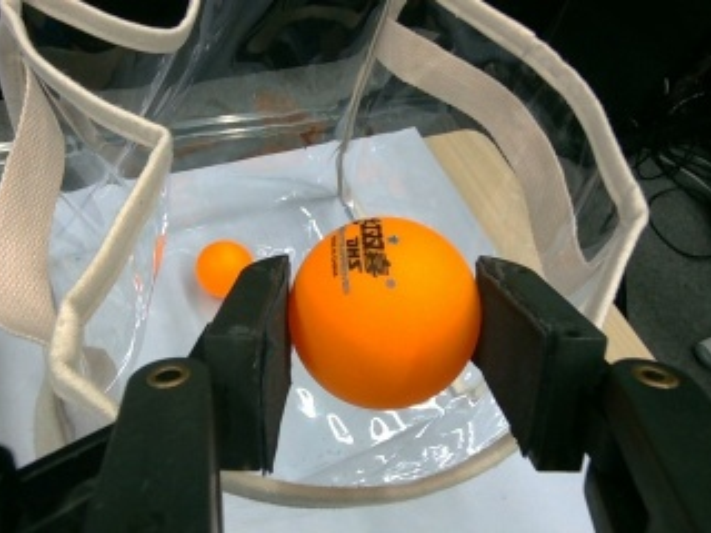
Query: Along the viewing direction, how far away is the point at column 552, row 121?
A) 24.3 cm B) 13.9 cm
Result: A
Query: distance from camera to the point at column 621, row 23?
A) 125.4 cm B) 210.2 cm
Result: A
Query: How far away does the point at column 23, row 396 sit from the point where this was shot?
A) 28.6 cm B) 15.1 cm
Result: A
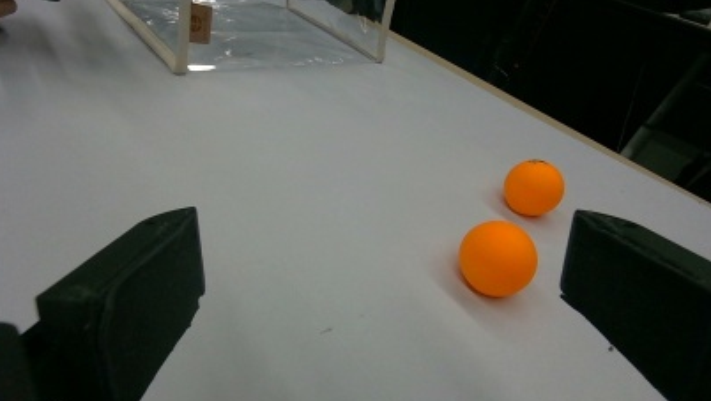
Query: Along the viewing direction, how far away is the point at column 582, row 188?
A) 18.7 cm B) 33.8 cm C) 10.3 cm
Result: B
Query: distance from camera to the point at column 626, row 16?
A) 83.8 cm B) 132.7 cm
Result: B
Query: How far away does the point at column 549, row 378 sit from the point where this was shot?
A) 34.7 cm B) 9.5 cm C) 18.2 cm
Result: C
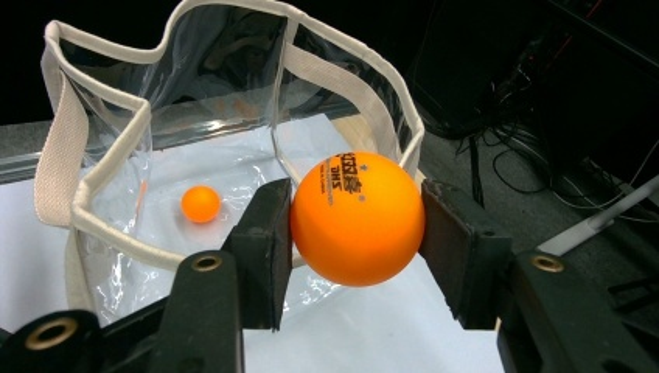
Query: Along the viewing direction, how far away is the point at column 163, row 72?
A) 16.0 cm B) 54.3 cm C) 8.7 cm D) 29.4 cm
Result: D
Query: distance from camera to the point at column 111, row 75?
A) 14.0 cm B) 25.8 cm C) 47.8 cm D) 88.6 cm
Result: B
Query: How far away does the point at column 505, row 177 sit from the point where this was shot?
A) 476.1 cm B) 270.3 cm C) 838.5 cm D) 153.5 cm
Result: D
